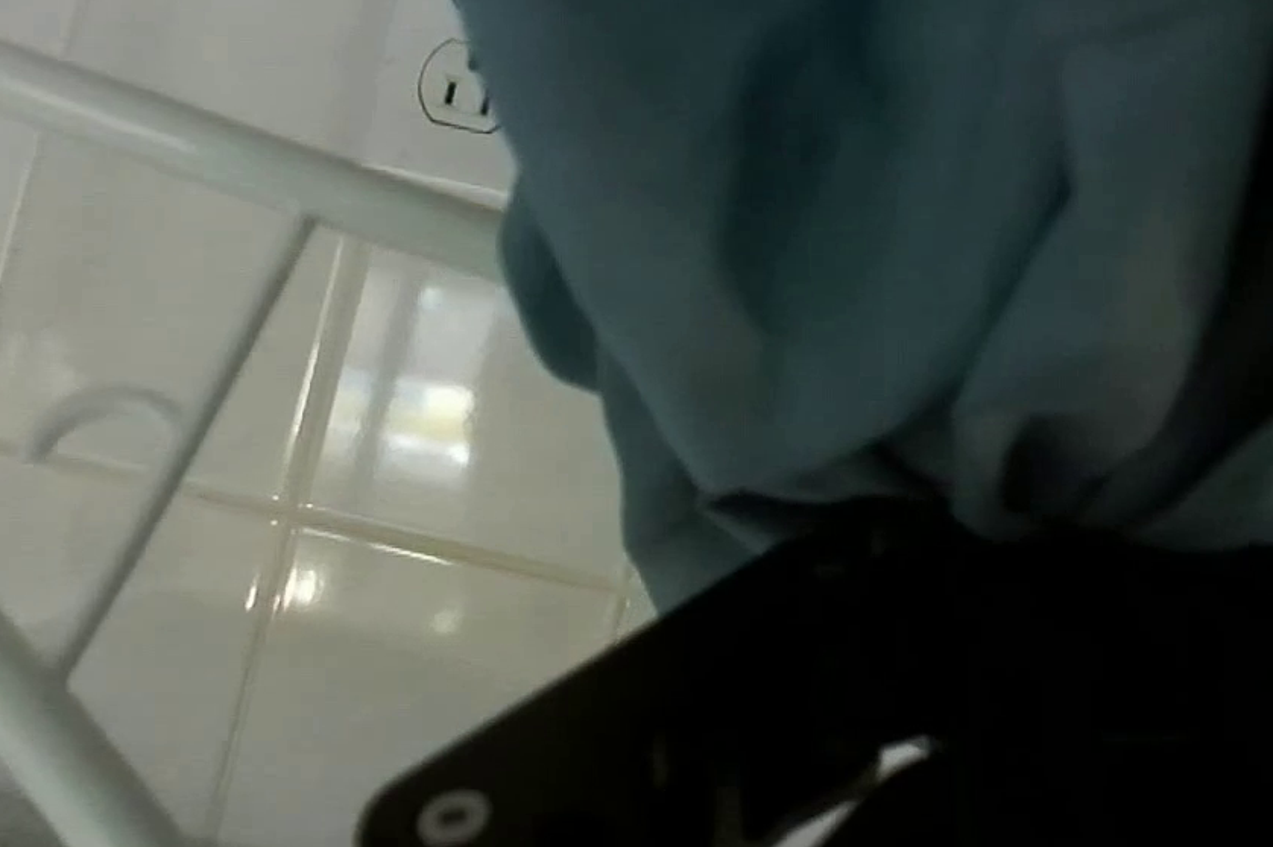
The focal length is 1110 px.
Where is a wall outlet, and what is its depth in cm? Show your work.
Location: (453, 91)
Edges: (437, 48), (465, 130)
Size in the image = sqrt((465 - 437)**2 + (130 - 48)**2) = 87 px
Actual size ~ 2.9 cm
Distance from the camera = focal length * actual size / size in the image = 1110 * 2.9 / 87 = 37.0 cm
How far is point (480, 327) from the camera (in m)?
0.37
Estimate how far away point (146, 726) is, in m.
0.36
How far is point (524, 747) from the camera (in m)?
0.09
